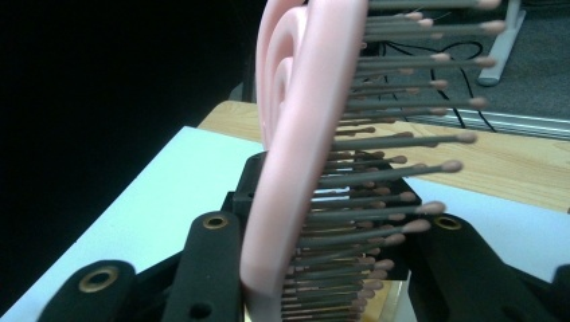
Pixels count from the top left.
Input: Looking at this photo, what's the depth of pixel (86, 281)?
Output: about 5.6 cm
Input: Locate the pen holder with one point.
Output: not found
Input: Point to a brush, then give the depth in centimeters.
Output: (296, 153), 5.1 cm
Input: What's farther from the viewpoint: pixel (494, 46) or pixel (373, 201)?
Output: pixel (494, 46)
